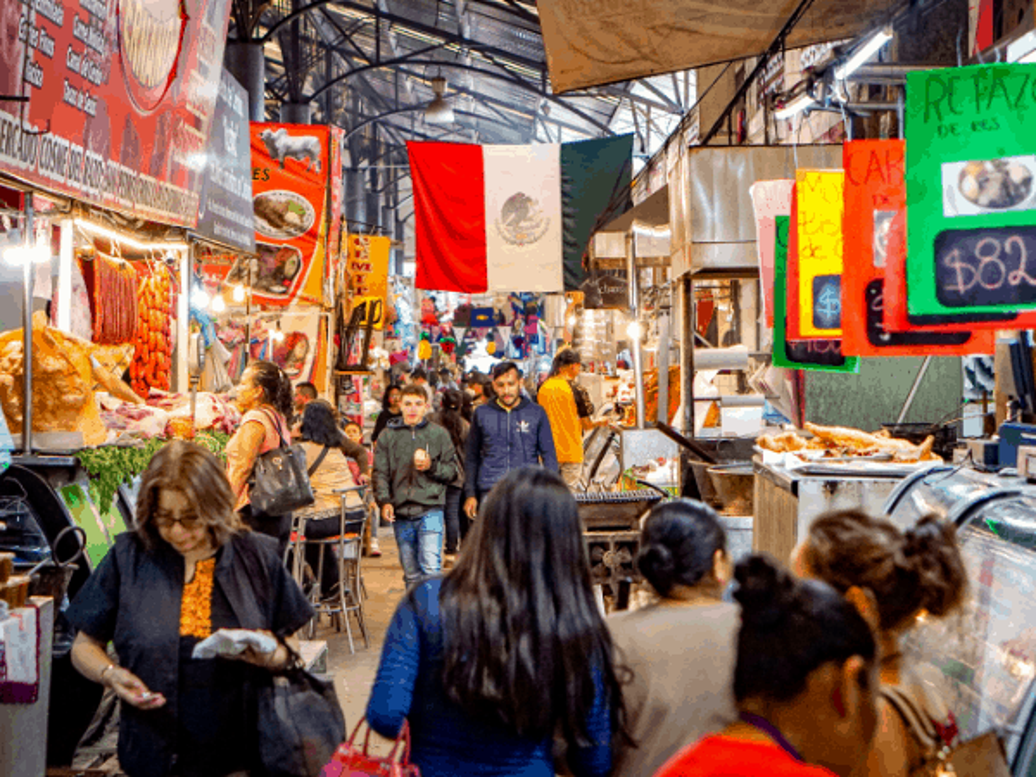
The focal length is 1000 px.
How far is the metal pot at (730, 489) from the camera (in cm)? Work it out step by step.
Edges: (731, 464), (731, 516)
True size: about 33.1 cm
Size in the image = 516 - 464 = 52 px
Distance = focal length * true size / size in the image = 1000 * 33.1 / 52 = 636.5 cm
